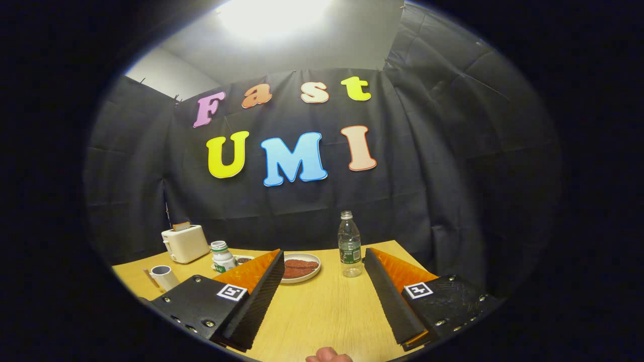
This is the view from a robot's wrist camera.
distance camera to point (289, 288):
37.5 centimeters
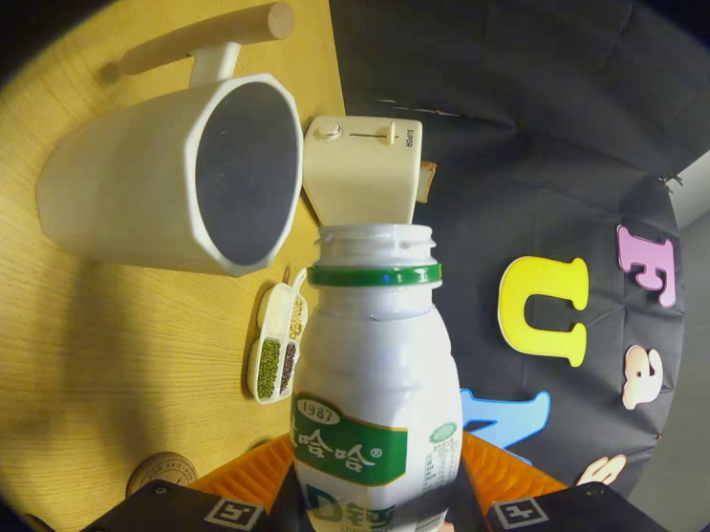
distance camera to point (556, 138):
94.8 centimeters
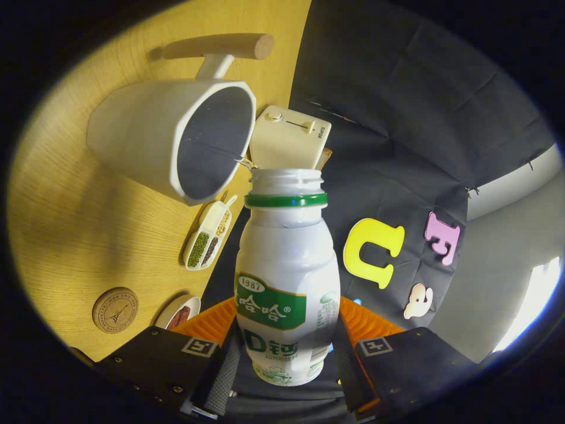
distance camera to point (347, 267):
78.2 centimeters
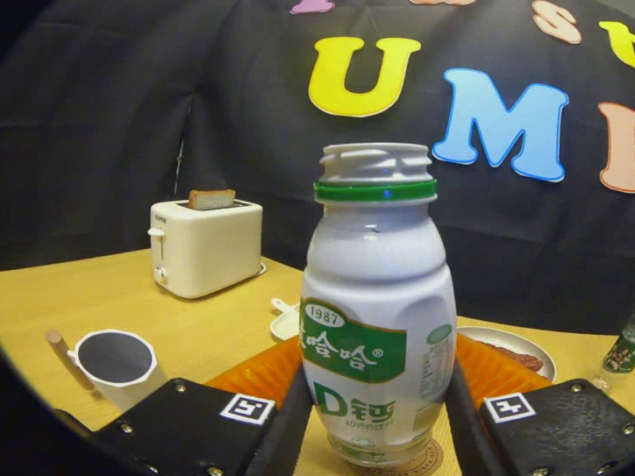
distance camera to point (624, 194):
41.7 centimeters
